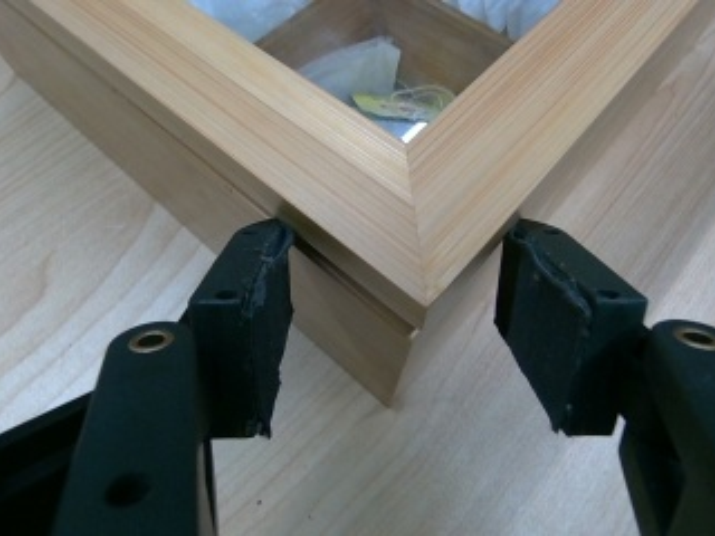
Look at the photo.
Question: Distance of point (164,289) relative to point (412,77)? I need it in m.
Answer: Around 0.113 m, point to point.

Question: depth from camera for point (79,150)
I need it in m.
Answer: I'd estimate 0.204 m.

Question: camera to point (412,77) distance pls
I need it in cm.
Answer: Maybe 15.4 cm.

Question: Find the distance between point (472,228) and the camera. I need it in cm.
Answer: The camera is 8.6 cm from point (472,228).

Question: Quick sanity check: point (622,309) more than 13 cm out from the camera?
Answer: no

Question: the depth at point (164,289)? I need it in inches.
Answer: I'd estimate 6.9 in.

